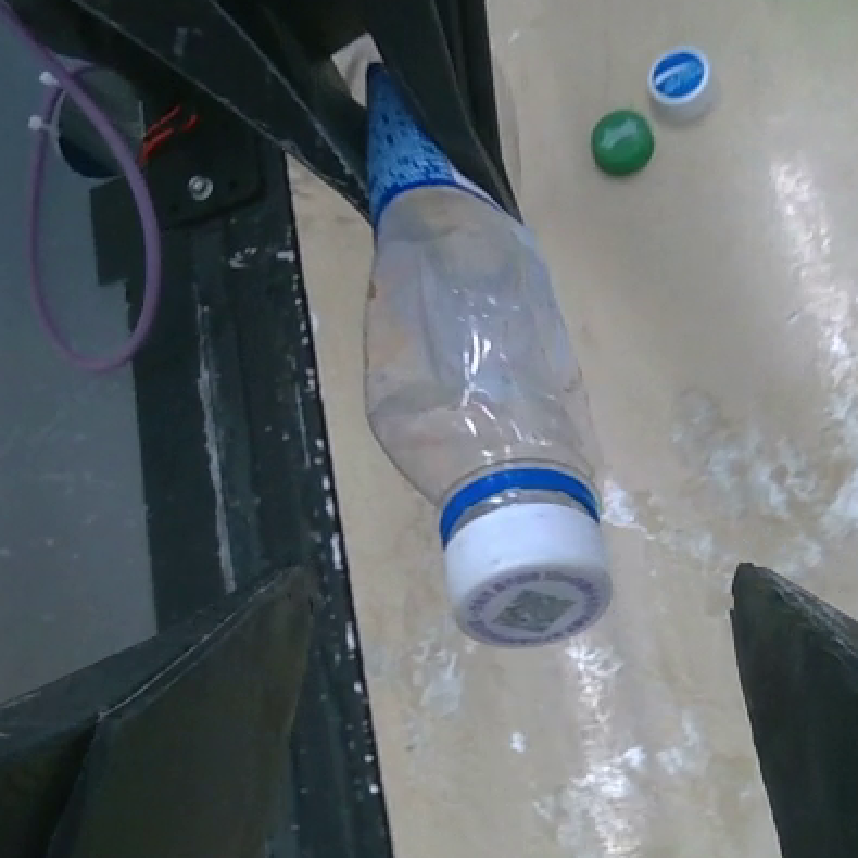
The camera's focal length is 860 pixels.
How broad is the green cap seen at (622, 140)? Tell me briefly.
The green cap seen at (622, 140) is roughly 2.9 cm across.
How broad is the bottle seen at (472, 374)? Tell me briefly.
The bottle seen at (472, 374) is roughly 4.5 cm across.
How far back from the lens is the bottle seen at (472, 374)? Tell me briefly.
The bottle seen at (472, 374) is at a depth of 16.6 cm.
